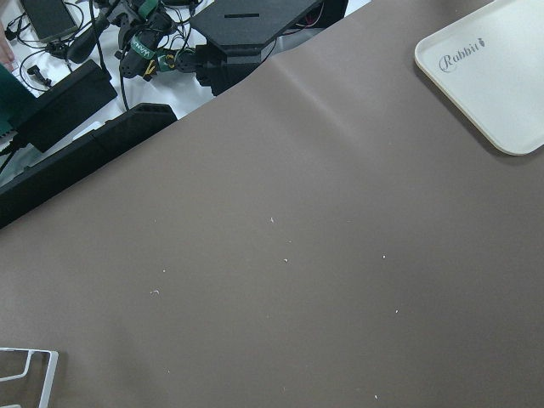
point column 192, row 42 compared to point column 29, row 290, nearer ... point column 29, row 290
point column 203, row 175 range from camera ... 528 mm
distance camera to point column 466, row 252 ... 474 mm
